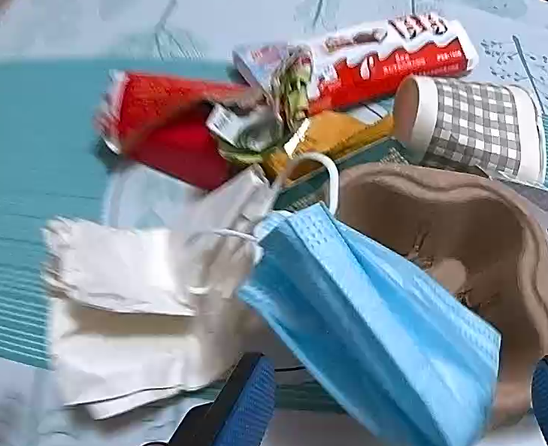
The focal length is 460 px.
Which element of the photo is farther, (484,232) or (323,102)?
(323,102)

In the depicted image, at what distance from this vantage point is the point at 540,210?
20.3 centimetres

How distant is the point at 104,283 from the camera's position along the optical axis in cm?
17.7

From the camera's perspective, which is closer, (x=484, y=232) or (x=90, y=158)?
(x=484, y=232)

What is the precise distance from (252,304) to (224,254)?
0.056 m

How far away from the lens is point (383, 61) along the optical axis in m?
0.281

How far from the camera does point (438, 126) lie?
231mm

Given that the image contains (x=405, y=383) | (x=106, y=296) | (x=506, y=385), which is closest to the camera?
(x=405, y=383)

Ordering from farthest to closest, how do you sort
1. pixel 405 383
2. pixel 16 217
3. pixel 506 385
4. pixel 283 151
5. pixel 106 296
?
pixel 16 217, pixel 283 151, pixel 106 296, pixel 506 385, pixel 405 383

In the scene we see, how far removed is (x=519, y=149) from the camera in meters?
0.232

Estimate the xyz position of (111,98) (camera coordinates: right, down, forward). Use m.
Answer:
(-0.098, -0.071, 0.254)

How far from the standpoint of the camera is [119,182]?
0.879 feet

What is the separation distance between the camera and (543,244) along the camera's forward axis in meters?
0.162

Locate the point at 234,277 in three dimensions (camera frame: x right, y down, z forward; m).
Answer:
(-0.015, 0.020, 0.178)

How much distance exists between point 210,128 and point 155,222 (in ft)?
0.205

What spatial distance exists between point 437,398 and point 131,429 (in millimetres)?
152

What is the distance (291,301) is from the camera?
125mm

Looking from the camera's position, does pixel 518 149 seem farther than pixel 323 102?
No

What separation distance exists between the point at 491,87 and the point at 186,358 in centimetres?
22.4

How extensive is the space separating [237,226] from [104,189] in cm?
12.4

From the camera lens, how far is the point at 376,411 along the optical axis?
11.5 centimetres

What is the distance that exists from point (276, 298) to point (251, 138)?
0.112 meters

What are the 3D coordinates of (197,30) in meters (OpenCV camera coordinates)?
(-0.068, -0.151, 0.345)
